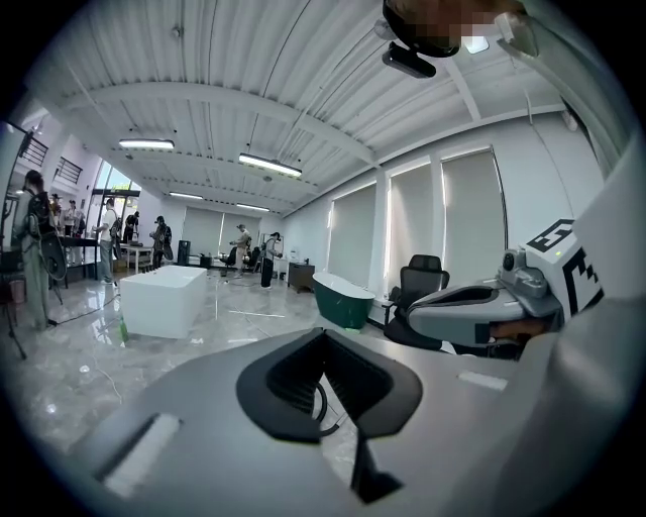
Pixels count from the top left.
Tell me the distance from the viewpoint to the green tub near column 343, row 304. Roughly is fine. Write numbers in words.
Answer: Two hundred twelve centimetres
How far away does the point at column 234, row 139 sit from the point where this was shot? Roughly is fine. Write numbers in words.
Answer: Two hundred twelve centimetres
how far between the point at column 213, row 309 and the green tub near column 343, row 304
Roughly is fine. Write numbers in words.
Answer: Two hundred five centimetres
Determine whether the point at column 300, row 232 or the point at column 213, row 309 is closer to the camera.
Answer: The point at column 213, row 309
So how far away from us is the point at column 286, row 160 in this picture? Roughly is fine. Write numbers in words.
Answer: Two hundred eighty-one centimetres
